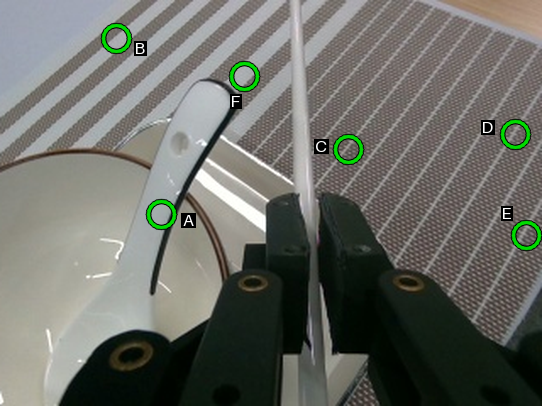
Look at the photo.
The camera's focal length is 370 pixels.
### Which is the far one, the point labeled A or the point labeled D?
the point labeled D

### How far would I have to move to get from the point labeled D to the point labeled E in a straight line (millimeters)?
~54 millimeters

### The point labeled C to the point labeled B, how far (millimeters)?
~175 millimeters

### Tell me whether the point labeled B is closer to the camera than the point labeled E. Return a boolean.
false

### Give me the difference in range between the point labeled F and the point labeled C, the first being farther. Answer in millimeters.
~29 millimeters

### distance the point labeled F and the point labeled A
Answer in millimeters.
~134 millimeters

